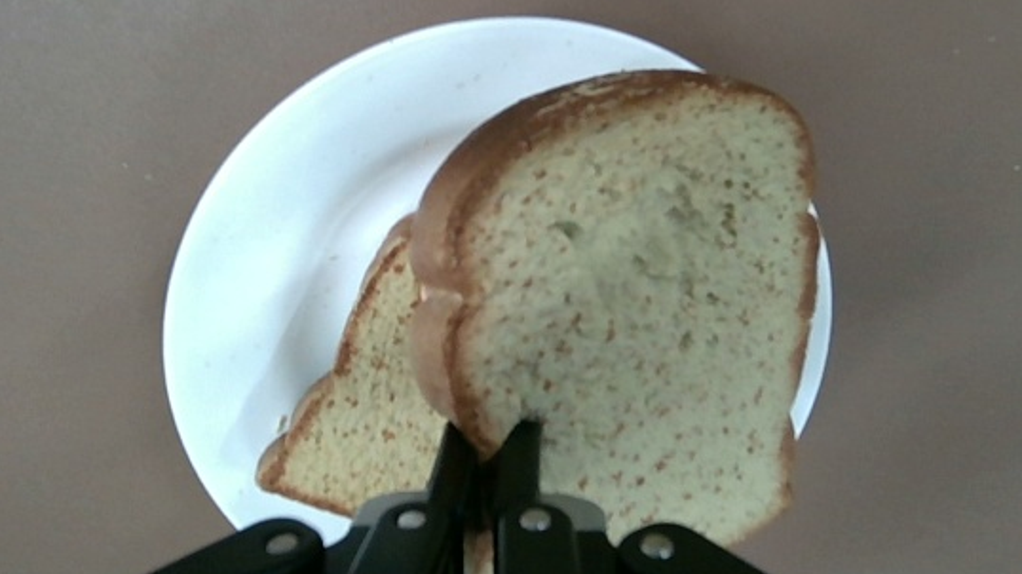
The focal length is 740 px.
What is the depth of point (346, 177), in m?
0.24
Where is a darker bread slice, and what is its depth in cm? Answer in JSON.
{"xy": [373, 405], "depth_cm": 25.2}
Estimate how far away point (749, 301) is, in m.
0.17
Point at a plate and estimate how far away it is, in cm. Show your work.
Pixel: (295, 255)
Opposite edges: (193, 465), (534, 17)
Apparent size = √((534 - 193)² + (465 - 17)²) = 563 px
Actual size ≈ 18.2 cm
Depth = focal length × actual size / apparent size = 740 × 18.2 / 563 = 23.9 cm
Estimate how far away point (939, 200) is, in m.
0.29
